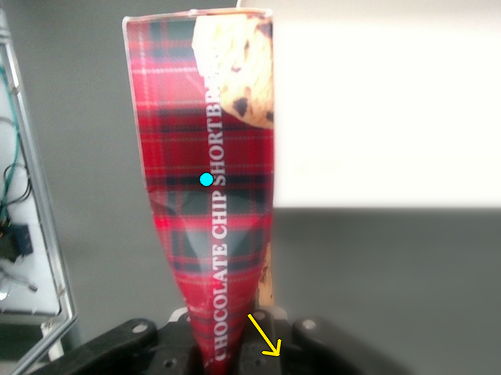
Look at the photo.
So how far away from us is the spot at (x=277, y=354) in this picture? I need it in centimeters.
8.8
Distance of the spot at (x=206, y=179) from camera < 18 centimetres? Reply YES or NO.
YES
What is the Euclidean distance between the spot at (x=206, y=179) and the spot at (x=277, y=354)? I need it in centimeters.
5.5
